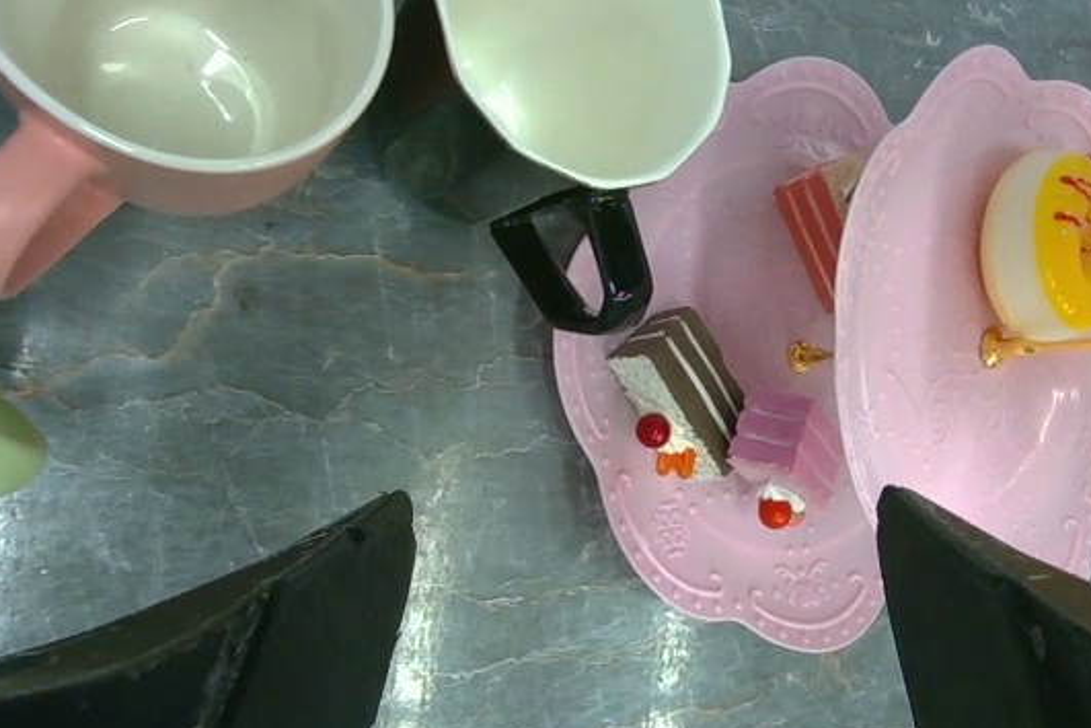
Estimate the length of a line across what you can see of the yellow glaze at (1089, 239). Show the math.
True span ≈ 5.9 cm
Opposite edges: (1089, 157), (1089, 330)
Span in pixels = 330 − 157 = 173 px
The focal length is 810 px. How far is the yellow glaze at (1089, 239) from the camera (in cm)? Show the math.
Depth = focal length × true span / span in pixels = 810 × 5.9 / 173 = 27.6 cm
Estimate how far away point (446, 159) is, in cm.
22.0
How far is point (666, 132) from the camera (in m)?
0.224
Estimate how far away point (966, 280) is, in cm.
27.9
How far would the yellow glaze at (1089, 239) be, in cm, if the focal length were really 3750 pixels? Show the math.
Depth = focal length × true span / span in pixels = 3750 × 5.9 / 173 = 127.9 cm
